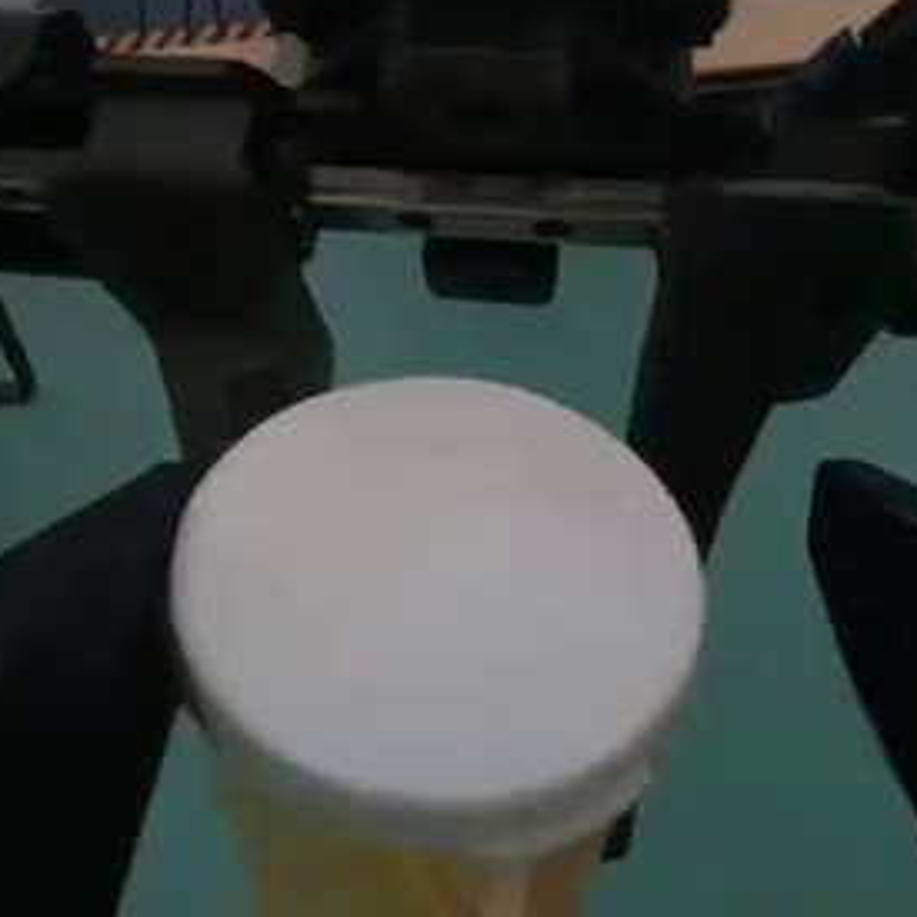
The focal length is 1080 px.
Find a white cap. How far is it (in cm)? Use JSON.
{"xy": [438, 561], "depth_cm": 8.2}
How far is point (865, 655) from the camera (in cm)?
9.6
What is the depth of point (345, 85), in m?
0.14
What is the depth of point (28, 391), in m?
0.41
